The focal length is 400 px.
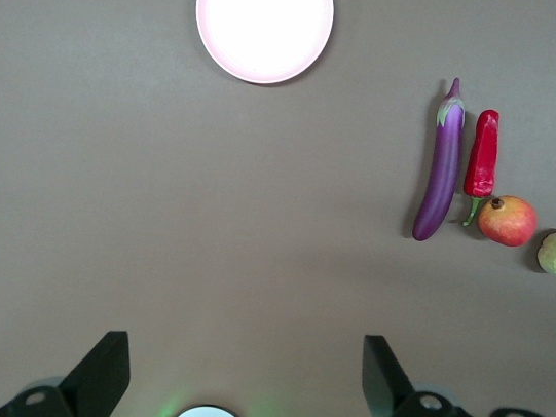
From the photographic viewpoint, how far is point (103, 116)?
2.042 ft

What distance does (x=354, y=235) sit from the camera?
0.660 meters

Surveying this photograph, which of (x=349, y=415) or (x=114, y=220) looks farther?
(x=349, y=415)

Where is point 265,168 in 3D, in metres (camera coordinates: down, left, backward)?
(-0.063, 0.020, -0.639)

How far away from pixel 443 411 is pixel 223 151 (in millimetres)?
565

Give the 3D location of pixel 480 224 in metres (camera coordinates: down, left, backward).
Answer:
(0.025, -0.317, -0.626)

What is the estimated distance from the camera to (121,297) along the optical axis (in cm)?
68.2

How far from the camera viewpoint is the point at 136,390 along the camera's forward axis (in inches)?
28.23

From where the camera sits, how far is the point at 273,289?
2.225 ft

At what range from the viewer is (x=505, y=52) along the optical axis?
0.604m

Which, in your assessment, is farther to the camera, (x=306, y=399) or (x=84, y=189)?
(x=306, y=399)

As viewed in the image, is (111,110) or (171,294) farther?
(171,294)

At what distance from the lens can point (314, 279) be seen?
67.5 cm

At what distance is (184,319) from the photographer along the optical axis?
0.690m

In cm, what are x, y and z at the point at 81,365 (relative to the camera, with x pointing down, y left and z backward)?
(4.9, 6.1, -12.3)

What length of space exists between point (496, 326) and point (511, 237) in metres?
0.191

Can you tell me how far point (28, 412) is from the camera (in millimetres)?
99

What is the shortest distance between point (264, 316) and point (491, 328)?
0.394m

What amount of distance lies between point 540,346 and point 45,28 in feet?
3.175

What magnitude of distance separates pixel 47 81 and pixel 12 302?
1.264 feet

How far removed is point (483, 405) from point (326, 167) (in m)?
0.518
